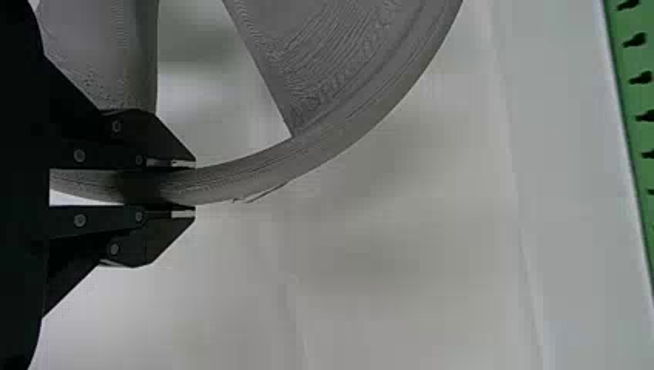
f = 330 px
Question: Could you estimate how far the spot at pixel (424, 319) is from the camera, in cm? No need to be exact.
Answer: 35 cm or so.

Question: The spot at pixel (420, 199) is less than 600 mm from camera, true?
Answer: Yes

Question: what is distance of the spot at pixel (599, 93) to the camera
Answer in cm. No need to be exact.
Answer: That's 44 cm.

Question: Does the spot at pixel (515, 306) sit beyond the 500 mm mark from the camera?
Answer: No

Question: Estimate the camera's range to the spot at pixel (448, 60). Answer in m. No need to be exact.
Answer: The spot at pixel (448, 60) sits about 0.37 m away.

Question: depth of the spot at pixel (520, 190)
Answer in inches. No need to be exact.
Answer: I'd say 15 in.

